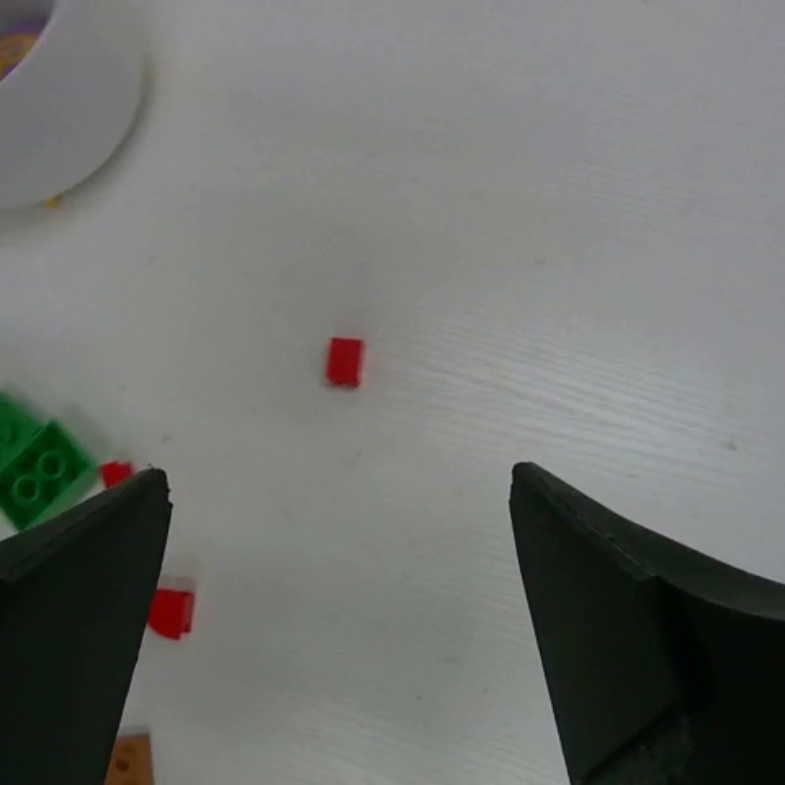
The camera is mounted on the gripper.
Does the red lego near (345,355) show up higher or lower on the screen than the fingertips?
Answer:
Higher.
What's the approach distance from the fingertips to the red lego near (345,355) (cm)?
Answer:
12.8 centimetres.
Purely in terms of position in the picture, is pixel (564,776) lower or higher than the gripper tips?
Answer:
Lower.
